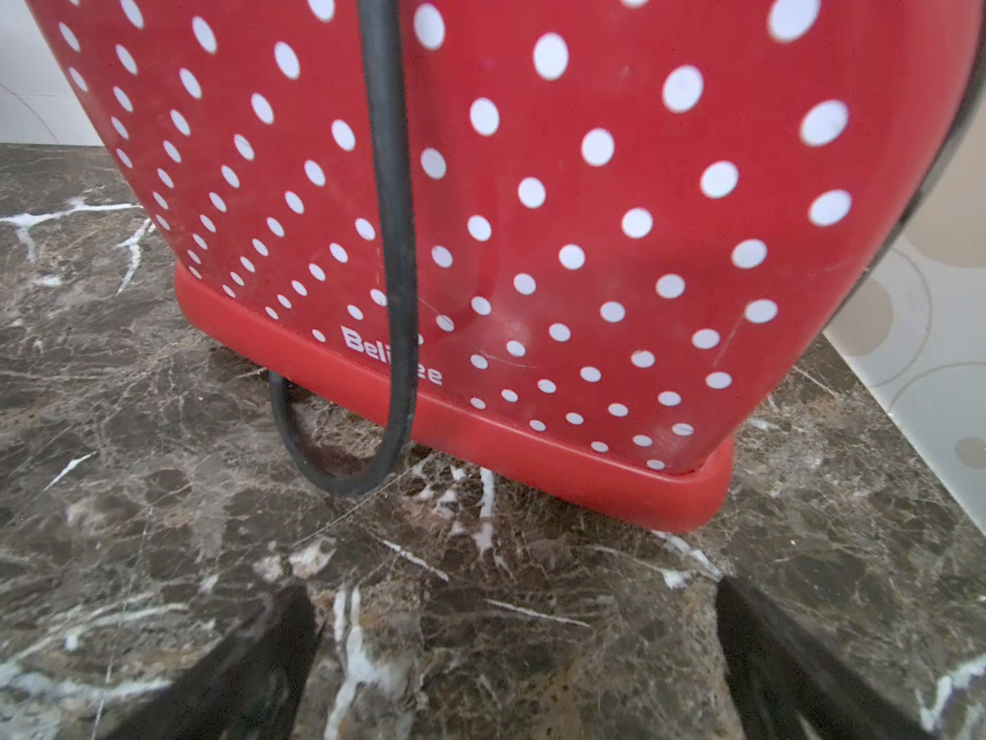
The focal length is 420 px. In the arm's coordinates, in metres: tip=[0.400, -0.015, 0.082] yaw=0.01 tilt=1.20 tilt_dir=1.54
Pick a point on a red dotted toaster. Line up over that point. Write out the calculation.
Red dotted toaster: at (671, 165)
Where the gripper would land: (497, 662)
Offset right in the picture ≈ 0.023 m
Offset up in the picture ≈ 0.054 m
Picture right, in the arm's axes = (cos(yaw), sin(yaw)) = (cos(0.01), sin(0.01)) = (1.000, 0.010)
Picture up, in the arm's axes = (-sin(yaw), cos(yaw)) = (-0.010, 1.000)
Move = offset right × picture right + offset up × picture up = 0.023 × (1.000, 0.010) + 0.054 × (-0.010, 1.000) = (0.022, 0.054) m
Goal = tip + move = (0.400, -0.015) + (0.022, 0.054) = (0.422, 0.039) m
Distance to move = √(0.022² + 0.054²) = 0.058 m
Lined up before moving (within 0.02 m)? 0.058 ≥ 0.02, so no
